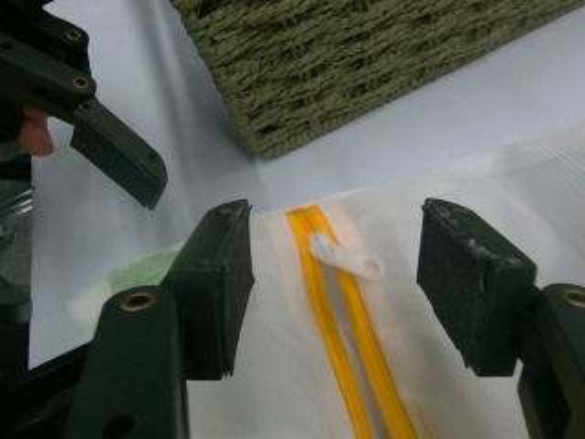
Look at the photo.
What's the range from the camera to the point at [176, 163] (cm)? Its depth is about 21.0 cm.
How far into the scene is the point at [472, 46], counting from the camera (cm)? Roughly 17.7 cm.
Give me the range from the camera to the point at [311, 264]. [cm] The camera is 15.5 cm from the point at [311, 264].
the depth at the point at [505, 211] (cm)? The camera is 14.7 cm from the point at [505, 211].
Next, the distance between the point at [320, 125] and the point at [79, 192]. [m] Estimated: 0.137 m.
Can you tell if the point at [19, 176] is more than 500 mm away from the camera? Yes.
